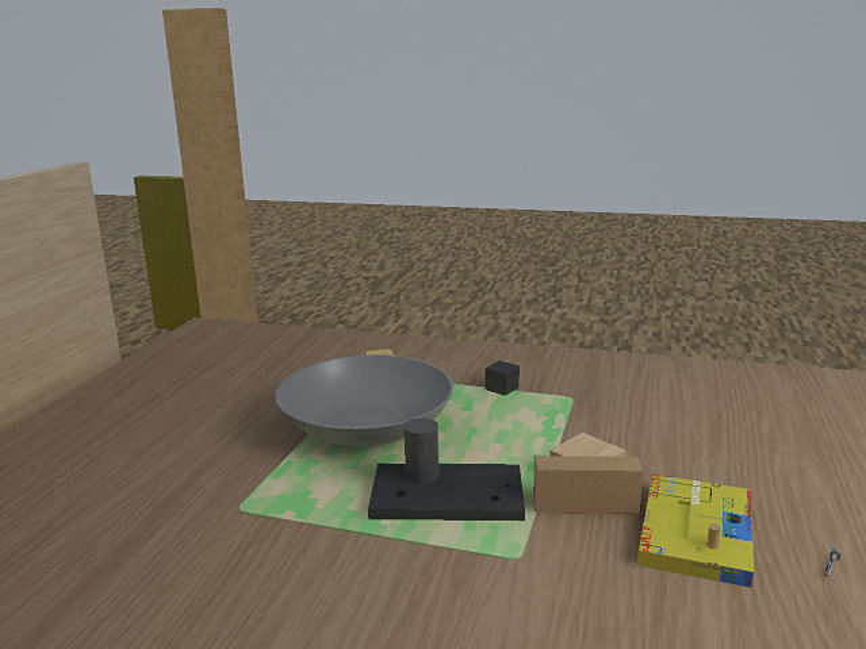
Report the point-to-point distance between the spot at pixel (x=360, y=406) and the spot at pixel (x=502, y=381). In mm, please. 157 mm.
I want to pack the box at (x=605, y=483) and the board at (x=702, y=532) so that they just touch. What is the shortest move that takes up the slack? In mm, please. 5 mm.
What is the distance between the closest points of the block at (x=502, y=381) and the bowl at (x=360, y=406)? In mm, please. 65 mm.
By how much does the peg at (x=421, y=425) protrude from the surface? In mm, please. 49 mm.
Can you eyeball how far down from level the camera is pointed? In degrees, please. 20 deg.
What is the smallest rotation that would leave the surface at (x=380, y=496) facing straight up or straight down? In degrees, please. 0 deg.
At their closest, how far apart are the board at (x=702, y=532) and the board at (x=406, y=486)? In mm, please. 92 mm.
